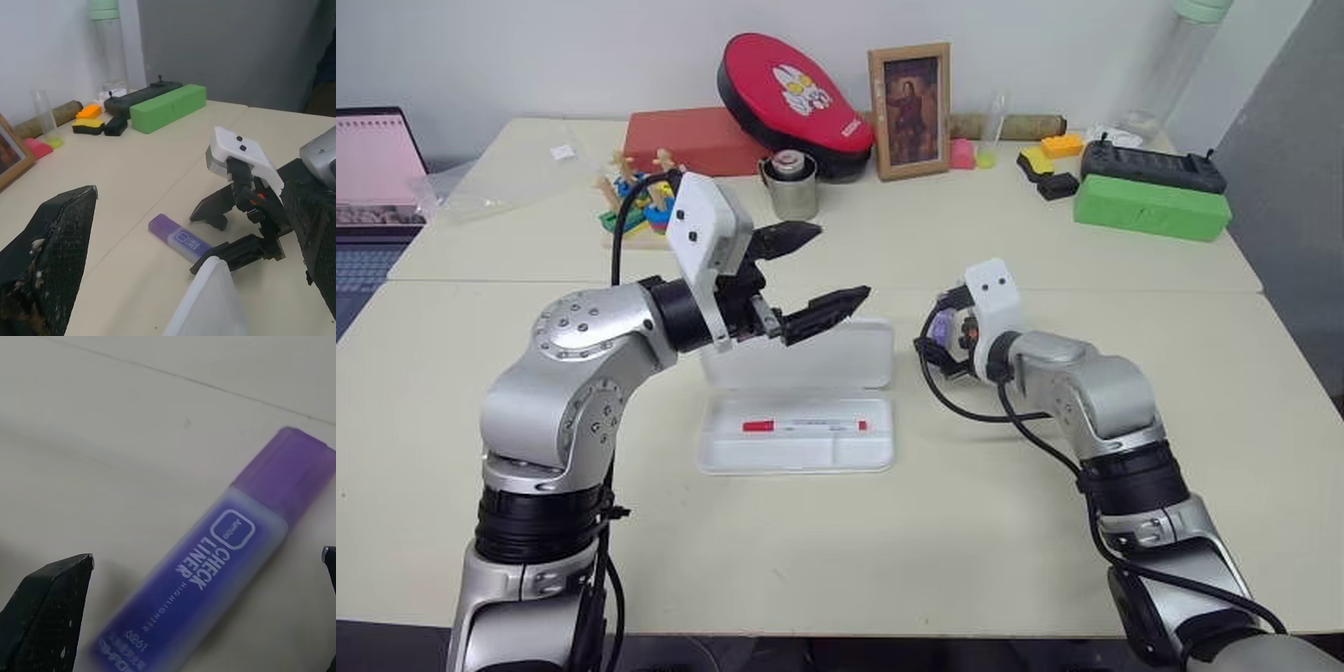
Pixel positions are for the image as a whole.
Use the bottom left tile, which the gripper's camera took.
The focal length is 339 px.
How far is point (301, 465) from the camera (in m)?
0.116
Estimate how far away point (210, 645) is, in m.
0.104
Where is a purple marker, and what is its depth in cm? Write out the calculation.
Pixel: (203, 592)
Endpoints: (172, 549), (234, 600)
Span in the image = sqrt((234 - 172)^2 + (600 - 549)^2) = 80 px
True span: about 2.5 cm
Distance from the camera = focal length * true span / span in the image = 339 * 2.5 / 80 = 10.6 cm
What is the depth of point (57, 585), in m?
0.076
